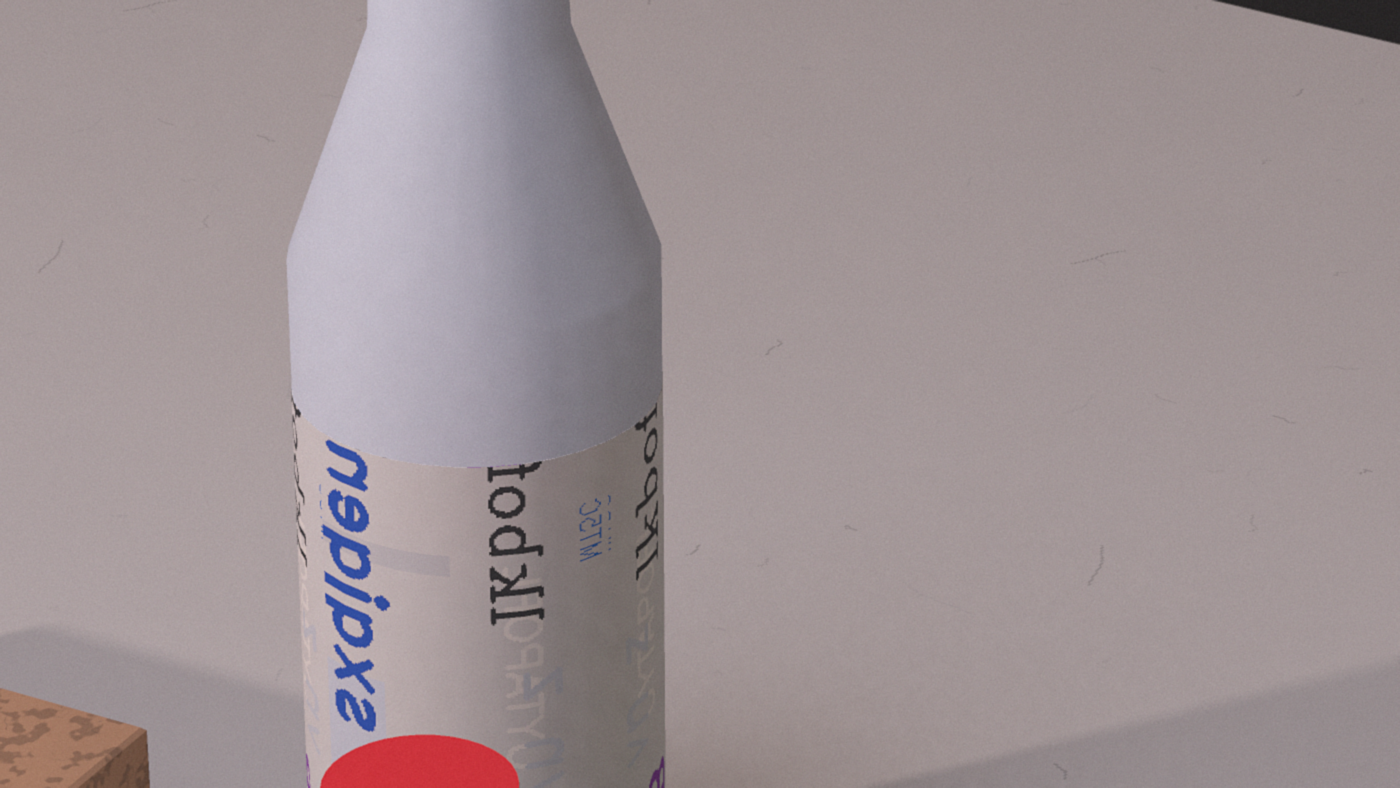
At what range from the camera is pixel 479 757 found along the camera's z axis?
842 millimetres

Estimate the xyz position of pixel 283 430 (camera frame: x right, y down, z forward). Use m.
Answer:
(-0.085, 0.007, 1.130)

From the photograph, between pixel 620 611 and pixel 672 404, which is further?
pixel 672 404

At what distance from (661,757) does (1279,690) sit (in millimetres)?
161

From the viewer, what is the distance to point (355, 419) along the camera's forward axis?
87.4 cm

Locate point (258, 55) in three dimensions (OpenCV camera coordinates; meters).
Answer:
(-0.103, -0.079, 1.299)

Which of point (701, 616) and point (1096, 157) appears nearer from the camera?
point (701, 616)

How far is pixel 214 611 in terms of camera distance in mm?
1063

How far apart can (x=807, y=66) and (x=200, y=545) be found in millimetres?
262

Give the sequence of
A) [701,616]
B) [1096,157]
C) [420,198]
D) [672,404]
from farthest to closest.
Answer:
[1096,157] → [672,404] → [701,616] → [420,198]

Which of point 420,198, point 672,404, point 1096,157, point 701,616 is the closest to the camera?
point 420,198

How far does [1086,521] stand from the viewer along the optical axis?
43.09 inches

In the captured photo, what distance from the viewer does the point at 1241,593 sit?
1069mm

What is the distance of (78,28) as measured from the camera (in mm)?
1313

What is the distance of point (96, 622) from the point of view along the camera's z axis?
41.72 inches

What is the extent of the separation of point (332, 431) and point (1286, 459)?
297 mm

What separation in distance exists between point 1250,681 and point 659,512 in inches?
7.06

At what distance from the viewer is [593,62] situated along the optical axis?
1.29 m

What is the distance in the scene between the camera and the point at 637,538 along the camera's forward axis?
2.930ft

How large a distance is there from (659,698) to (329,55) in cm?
41.2

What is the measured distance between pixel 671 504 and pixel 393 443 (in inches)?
9.22

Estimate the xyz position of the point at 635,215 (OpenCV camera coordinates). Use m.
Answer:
(-0.010, -0.028, 0.877)

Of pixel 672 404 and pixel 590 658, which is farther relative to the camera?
pixel 672 404
